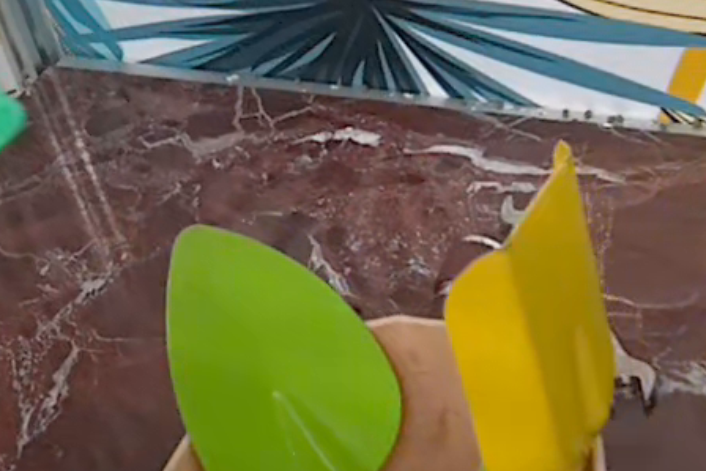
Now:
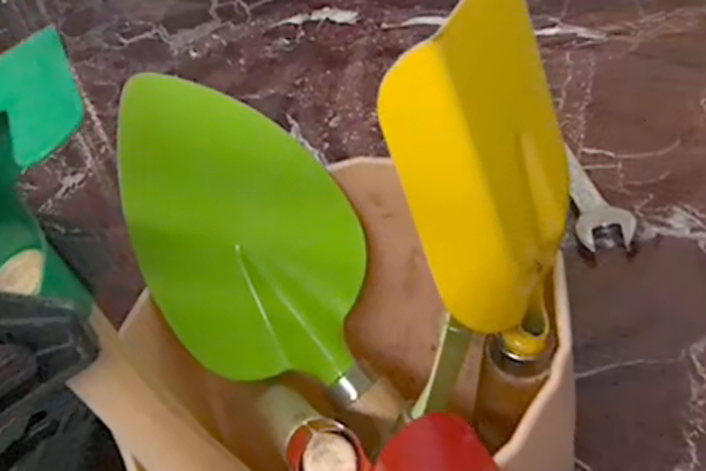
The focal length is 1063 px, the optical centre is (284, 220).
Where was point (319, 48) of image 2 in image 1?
[341, 168]
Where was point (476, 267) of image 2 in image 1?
[526, 456]
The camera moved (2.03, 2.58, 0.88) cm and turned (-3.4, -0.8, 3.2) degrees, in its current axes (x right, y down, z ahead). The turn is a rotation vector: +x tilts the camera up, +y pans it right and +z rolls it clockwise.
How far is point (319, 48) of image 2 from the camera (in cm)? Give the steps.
Same point in image 1: (341, 168)
Lens distortion: small, but non-square pixels can throw off triangulation
Estimated depth ≈ 64.0 cm
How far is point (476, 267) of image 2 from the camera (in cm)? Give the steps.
Same point in image 1: (526, 456)
Lens distortion: small, but non-square pixels can throw off triangulation
Estimated depth ≈ 26.2 cm
